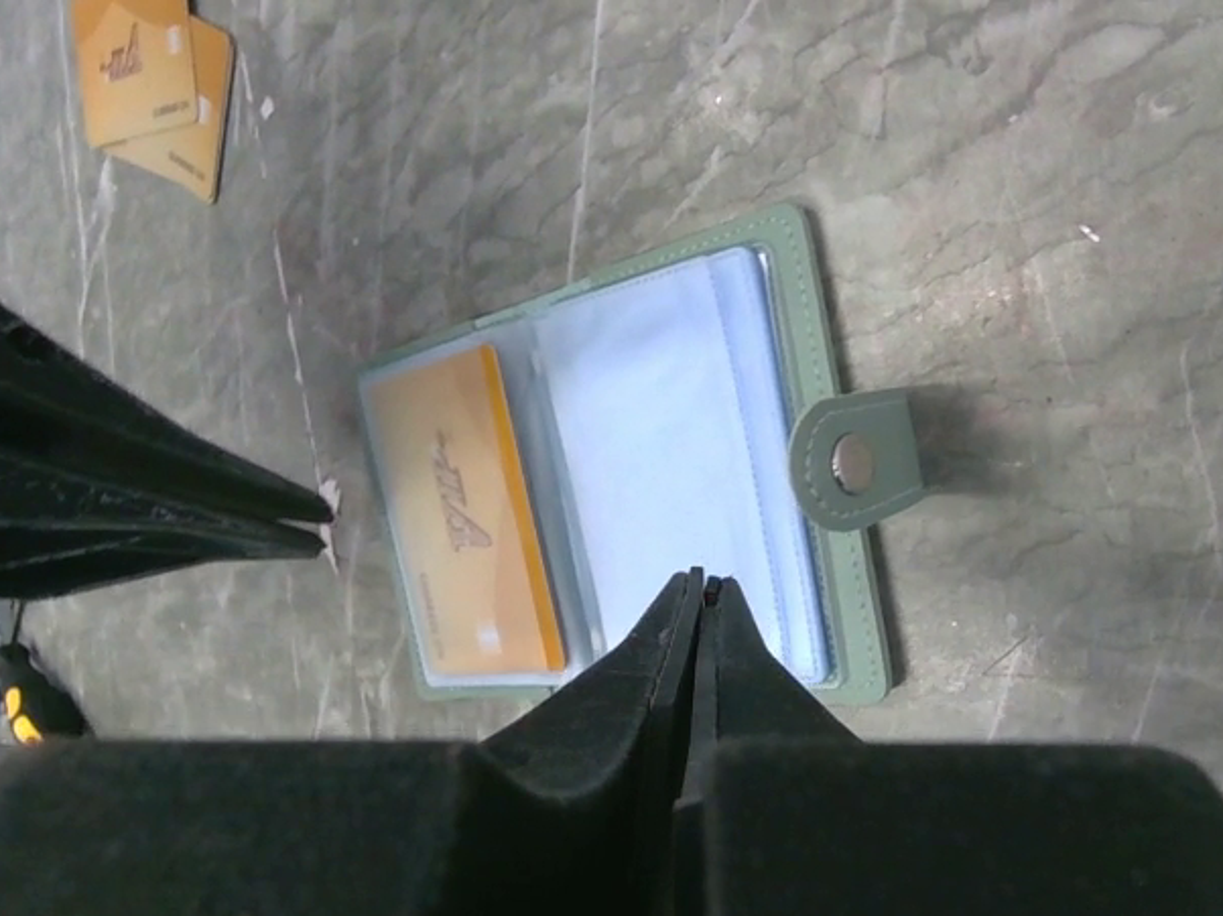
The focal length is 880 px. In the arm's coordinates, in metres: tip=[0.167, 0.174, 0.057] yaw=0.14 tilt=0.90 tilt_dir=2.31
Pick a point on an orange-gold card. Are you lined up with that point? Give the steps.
Orange-gold card: pixel (155, 82)
Going straight down, the gripper lands at: (838, 543)
Gap right in the image ≈ -0.271 m
Gap up in the image ≈ 0.132 m
Image right, in the arm's axes = (cos(yaw), sin(yaw)) = (cos(0.14), sin(0.14)) = (0.990, 0.140)
Image up, in the arm's axes = (-sin(yaw), cos(yaw)) = (-0.140, 0.990)
Move = gap right * image right + gap up * image up = -0.271 * (0.990, 0.140) + 0.132 * (-0.140, 0.990) = (-0.287, 0.093) m
Goal = tip + move = (0.167, 0.174) + (-0.287, 0.093) = (-0.120, 0.267) m
Distance to move = sqrt((-0.287)^2 + 0.093^2) = 0.302 m
Lined up (within 0.02 m)? 0.302 >= 0.02, so no
